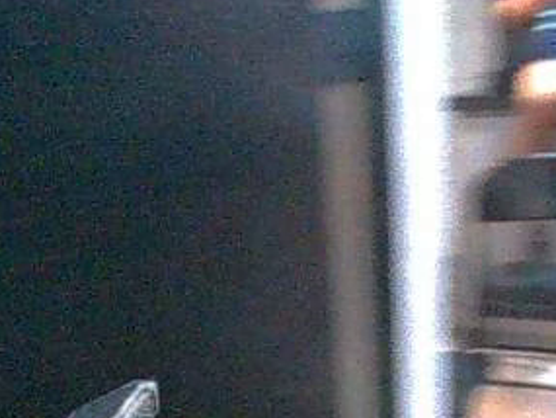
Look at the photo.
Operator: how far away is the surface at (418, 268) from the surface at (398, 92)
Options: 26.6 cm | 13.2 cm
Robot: 26.6 cm
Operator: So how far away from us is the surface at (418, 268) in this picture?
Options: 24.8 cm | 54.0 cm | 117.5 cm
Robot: 117.5 cm
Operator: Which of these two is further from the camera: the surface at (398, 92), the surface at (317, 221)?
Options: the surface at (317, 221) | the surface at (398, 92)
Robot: the surface at (398, 92)
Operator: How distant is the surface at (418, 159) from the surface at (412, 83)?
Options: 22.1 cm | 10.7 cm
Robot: 10.7 cm
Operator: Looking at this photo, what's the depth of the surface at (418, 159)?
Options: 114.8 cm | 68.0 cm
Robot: 114.8 cm
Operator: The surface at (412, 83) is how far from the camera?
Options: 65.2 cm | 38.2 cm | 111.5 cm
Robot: 111.5 cm
